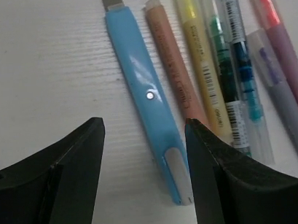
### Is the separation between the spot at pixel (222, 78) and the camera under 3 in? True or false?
false

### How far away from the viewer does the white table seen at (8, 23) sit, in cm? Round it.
17 cm

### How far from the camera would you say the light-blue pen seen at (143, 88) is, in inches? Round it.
7 in

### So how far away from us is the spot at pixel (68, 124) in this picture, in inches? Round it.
7 in

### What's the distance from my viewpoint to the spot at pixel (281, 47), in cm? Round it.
19 cm

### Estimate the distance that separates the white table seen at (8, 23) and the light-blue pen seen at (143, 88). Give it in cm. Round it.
9 cm

